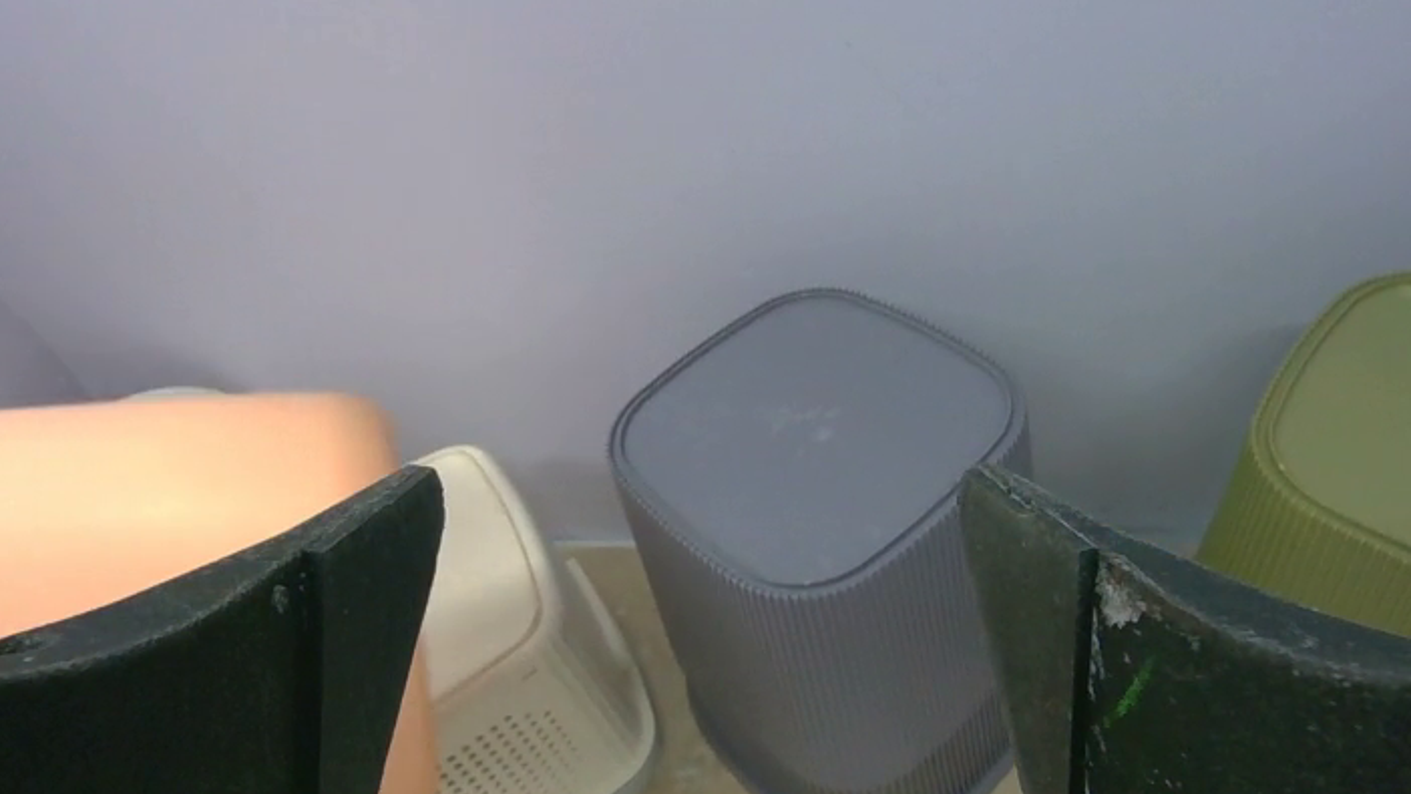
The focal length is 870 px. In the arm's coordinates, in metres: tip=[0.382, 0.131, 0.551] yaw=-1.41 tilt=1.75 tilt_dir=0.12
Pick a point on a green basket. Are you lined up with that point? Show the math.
Green basket: at (1381, 513)
Going straight down, the gripper lands: below the picture
Error right in the picture ≈ 0.241 m
Error up in the picture ≈ 0.140 m
Picture right, in the arm's axes = (cos(yaw), sin(yaw)) = (cos(-1.41), sin(-1.41)) = (0.160, -0.987)
Picture up, in the arm's axes = (-sin(yaw), cos(yaw)) = (0.987, 0.160)
Move = error right × picture right + error up × picture up = 0.241 × (0.160, -0.987) + 0.140 × (0.987, 0.160) = (0.177, -0.215) m
Goal = tip + move = (0.382, 0.131) + (0.177, -0.215) = (0.559, -0.084) m
Distance to move = √(0.177² + (-0.215)²) = 0.278 m
Lined up (within 0.02 m)? 0.278 ≥ 0.02, so no
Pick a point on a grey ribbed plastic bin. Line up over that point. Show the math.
Grey ribbed plastic bin: at (794, 449)
Going straight down, the gripper lands: below the picture
Error right in the picture ≈ -0.005 m
Error up in the picture ≈ 0.236 m
Picture right, in the arm's axes = (cos(yaw), sin(yaw)) = (cos(-1.41), sin(-1.41)) = (0.160, -0.987)
Picture up, in the arm's axes = (-sin(yaw), cos(yaw)) = (0.987, 0.160)
Move = error right × picture right + error up × picture up = -0.005 × (0.160, -0.987) + 0.236 × (0.987, 0.160) = (0.232, 0.043) m
Goal = tip + move = (0.382, 0.131) + (0.232, 0.043) = (0.614, 0.174) m
Distance to move = √(0.232² + 0.043²) = 0.236 m
Lined up before moving (within 0.02 m)? 0.236 ≥ 0.02, so no
